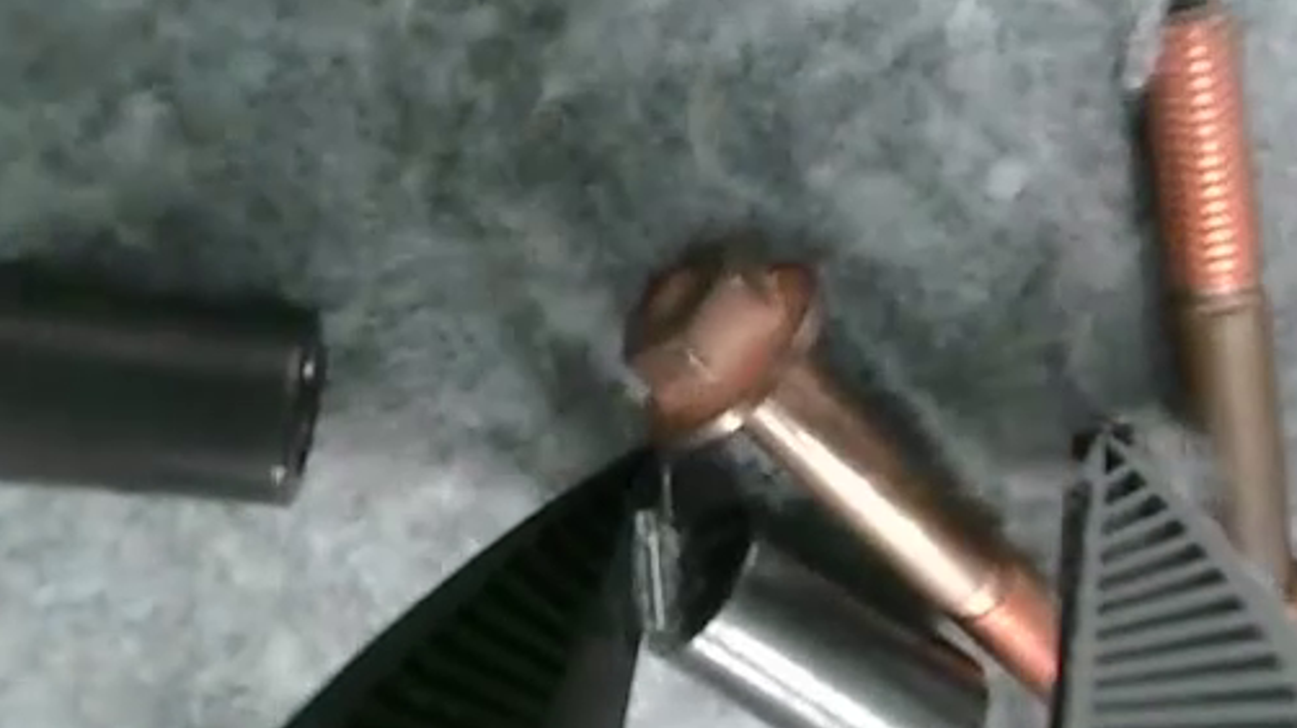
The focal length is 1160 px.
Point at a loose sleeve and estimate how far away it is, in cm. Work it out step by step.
Pixel: (109, 380)
Edge pixels: (101, 487), (118, 276)
Size in pixels = √((118 − 101)² + (487 − 276)²) = 212 px
Physical size ≈ 2.0 cm
Depth = focal length × physical size ÷ size in pixels = 1160 × 2.0 ÷ 212 = 10.9 cm
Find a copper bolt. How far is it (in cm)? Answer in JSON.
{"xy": [724, 334], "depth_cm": 11.4}
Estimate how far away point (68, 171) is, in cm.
10.8
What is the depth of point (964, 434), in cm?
12.8
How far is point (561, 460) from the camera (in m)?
0.122
